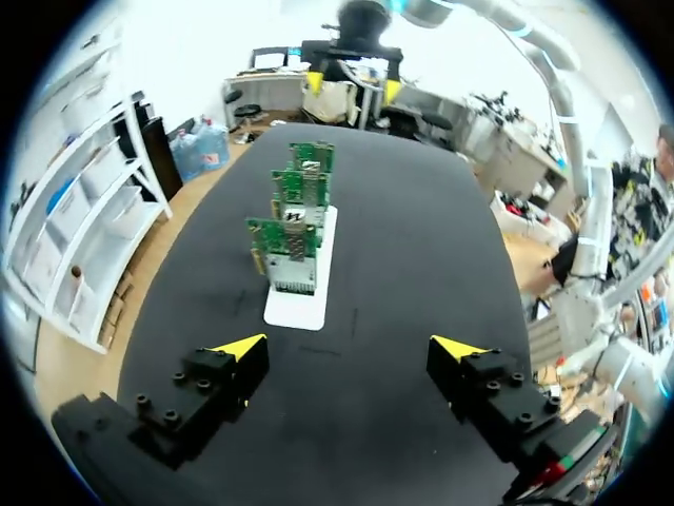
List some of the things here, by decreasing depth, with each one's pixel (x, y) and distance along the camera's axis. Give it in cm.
1. black stool: [245, 112]; 177.5 cm
2. black stool: [232, 96]; 165.2 cm
3. black stool: [434, 119]; 162.7 cm
4. blue water bottle: [212, 138]; 144.5 cm
5. blue water bottle: [186, 156]; 139.2 cm
6. green circuit board: [321, 152]; 27.4 cm
7. green circuit board: [293, 187]; 23.8 cm
8. green circuit board: [296, 240]; 18.8 cm

